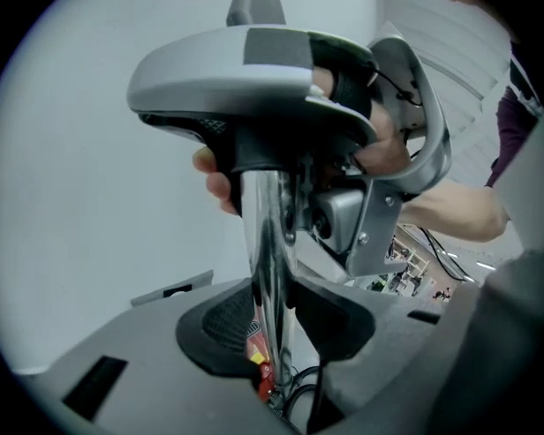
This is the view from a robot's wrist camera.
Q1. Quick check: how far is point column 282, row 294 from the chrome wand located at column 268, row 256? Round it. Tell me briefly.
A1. Just about 0.03 m.

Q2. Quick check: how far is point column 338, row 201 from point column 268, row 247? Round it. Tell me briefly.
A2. Just about 0.05 m.

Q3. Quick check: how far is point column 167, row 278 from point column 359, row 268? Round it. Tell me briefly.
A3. Just about 0.40 m.

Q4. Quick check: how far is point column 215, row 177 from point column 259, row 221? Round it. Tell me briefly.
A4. Just about 0.05 m.

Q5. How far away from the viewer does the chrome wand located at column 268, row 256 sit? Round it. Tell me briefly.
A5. 0.08 m or so.

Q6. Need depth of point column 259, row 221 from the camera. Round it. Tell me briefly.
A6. 0.07 m or so.

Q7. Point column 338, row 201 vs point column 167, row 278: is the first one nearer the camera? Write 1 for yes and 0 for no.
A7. 1

